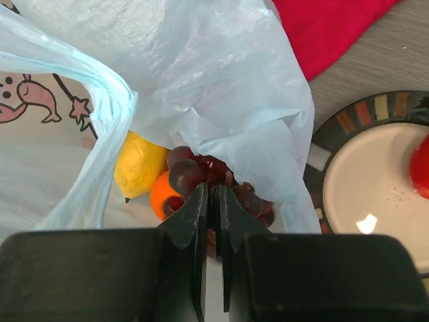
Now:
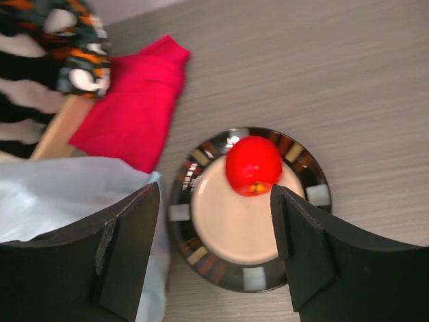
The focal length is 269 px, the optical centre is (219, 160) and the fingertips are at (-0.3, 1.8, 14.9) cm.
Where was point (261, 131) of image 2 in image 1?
out of view
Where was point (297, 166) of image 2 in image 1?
out of view
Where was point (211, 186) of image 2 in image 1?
[367, 150]
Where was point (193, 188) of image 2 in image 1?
[348, 140]
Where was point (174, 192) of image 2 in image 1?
[324, 130]
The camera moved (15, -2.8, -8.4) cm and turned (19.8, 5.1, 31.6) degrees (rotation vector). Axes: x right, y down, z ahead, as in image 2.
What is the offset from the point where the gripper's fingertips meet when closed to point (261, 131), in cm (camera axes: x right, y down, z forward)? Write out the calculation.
In image 1: out of view, so can't triangulate
Estimated depth: about 38.5 cm
Right of the camera = (x - centre x) * depth / focal length = (261 - 219) * 38.5 / 269 = 6.0 cm
Down from the camera = (y - centre y) * depth / focal length = (131 - 160) * 38.5 / 269 = -4.2 cm
Offset = (right, down, depth) - fingertips = (6.0, -4.2, 38.5) - (-0.3, 1.8, 14.9) = (6.3, -6.0, 23.6) cm
Between the fingers? no
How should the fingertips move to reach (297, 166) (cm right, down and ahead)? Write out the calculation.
In image 1: out of view, so can't triangulate
Estimated depth: about 36.6 cm
Right of the camera = (x - centre x) * depth / focal length = (297 - 219) * 36.6 / 269 = 10.6 cm
Down from the camera = (y - centre y) * depth / focal length = (166 - 160) * 36.6 / 269 = 0.8 cm
Offset = (right, down, depth) - fingertips = (10.6, 0.8, 36.6) - (-0.3, 1.8, 14.9) = (10.9, -1.0, 21.7) cm
Between the fingers? no
